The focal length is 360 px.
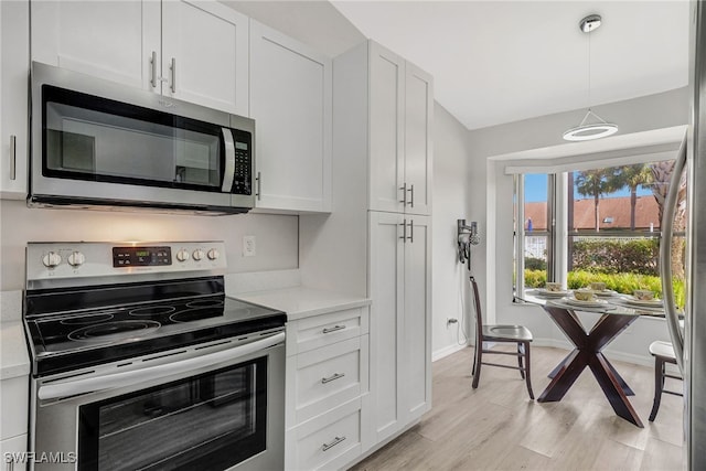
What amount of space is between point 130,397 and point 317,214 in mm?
1339

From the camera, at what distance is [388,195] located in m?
2.08

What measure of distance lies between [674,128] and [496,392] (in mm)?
2619

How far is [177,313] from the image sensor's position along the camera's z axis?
151cm

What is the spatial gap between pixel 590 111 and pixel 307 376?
10.3 ft

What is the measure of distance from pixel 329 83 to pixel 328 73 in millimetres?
59

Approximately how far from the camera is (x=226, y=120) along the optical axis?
1650 mm

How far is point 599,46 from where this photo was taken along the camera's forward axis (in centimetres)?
272

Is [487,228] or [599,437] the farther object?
[487,228]

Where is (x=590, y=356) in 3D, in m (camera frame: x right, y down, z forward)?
(1.77, 0.90, 2.71)

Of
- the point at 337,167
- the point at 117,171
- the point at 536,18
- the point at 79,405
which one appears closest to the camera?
the point at 79,405

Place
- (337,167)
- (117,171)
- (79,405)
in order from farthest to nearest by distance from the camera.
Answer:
(337,167) > (117,171) > (79,405)

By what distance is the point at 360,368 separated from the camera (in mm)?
1895

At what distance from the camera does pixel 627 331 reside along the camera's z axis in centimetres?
362

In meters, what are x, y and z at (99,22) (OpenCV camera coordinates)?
(-0.96, -0.81, 1.38)

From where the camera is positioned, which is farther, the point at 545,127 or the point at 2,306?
the point at 545,127

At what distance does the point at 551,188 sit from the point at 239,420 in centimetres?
408

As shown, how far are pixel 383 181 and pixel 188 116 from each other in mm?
1025

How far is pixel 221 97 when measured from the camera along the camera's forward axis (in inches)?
66.8

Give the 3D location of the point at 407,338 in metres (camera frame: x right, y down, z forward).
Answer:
(0.33, 0.62, 2.20)

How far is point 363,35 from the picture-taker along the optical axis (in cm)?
290

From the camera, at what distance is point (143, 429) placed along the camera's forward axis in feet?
3.88

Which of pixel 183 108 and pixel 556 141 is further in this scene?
pixel 556 141
